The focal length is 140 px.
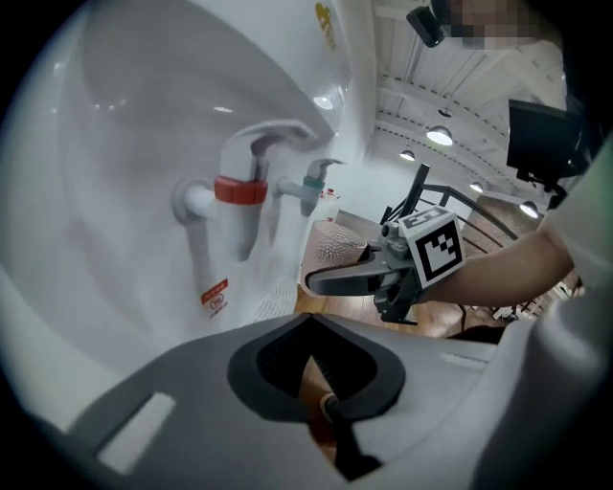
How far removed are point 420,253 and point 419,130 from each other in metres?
5.29

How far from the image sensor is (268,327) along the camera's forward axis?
8.1 centimetres

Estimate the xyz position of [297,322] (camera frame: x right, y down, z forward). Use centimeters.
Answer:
(-0.7, 5.3, 9.0)

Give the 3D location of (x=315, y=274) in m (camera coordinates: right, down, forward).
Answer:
(0.008, 0.034, 0.158)

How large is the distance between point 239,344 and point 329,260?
143 millimetres

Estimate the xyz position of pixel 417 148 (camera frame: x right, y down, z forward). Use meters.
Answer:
(3.661, -3.193, 3.653)

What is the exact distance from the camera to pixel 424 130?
9.219 ft

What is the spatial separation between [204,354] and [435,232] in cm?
19.2

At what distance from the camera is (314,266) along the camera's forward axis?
19.5 cm

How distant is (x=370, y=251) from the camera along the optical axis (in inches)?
7.64

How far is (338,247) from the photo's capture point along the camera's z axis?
0.18 meters

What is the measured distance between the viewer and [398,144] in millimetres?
3756

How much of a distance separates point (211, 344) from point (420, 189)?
270.8 cm

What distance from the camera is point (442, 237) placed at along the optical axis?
111 millimetres

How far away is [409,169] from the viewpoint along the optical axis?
12.795 feet

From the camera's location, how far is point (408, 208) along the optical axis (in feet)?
7.19
